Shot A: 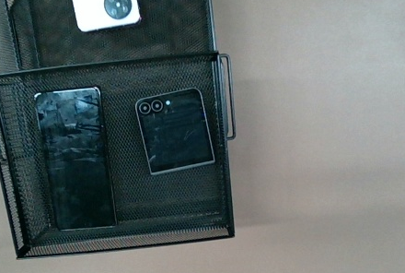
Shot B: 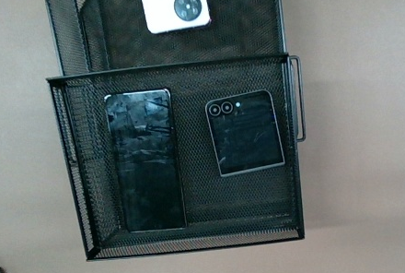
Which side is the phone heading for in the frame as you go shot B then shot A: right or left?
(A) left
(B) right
A
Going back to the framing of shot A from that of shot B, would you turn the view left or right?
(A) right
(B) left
A
